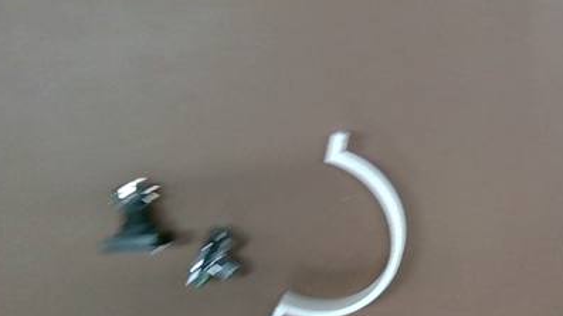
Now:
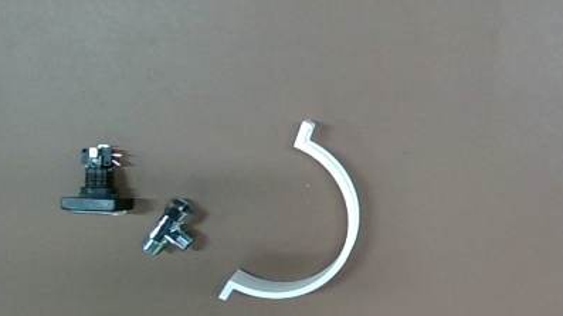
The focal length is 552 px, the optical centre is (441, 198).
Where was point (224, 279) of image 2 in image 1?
[273, 304]
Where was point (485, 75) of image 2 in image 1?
[520, 62]
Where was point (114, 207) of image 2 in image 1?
[154, 243]
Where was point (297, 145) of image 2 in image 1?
[329, 158]
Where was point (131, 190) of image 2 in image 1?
[170, 222]
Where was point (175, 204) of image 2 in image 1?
[215, 233]
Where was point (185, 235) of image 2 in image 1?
[228, 263]
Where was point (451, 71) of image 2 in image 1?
[483, 61]
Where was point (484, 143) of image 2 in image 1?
[526, 134]
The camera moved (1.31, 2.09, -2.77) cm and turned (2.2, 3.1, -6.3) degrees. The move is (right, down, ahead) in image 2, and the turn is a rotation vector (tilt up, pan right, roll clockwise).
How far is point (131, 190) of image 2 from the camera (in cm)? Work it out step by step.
In image 1: (170, 222)
Lens distortion: small
Without the rotation = (170, 222) rotated by (-2.2, -3.1, 6.3) degrees = (129, 212)
Disparity in y = 212 - 190 = 22 px
Pixels from centre = 212 - 198 = 14 px
Depth = (focal length * move down - pixels from centre * move ahead) / disparity = (552 * 2.09 - 14 * (-2.77)) / 22 = (1153.68 - (-38.78)) / 22 = 1192.46 / 22 = 54.2 cm
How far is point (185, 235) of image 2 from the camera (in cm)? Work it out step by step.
In image 1: (228, 263)
Lens distortion: small
Without the rotation = (228, 263) rotated by (-2.2, -3.1, 6.3) degrees = (185, 260)
Disparity in y = 260 - 235 = 25 px
Pixels from centre = 260 - 198 = 62 px
Depth = (focal length * move down - pixels from centre * move ahead) / disparity = (552 * 2.09 - 62 * (-2.77)) / 25 = (1153.68 - (-171.74)) / 25 = 1325.42 / 25 = 53.0 cm
